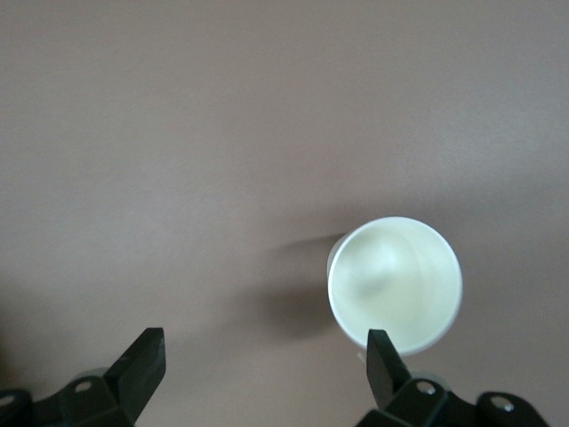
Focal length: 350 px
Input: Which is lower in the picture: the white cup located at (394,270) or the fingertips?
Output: the fingertips
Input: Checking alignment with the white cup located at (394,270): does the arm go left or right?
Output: right
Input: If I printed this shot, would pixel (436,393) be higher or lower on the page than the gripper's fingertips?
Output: lower
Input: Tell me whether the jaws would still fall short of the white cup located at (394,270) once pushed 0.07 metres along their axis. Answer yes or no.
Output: yes
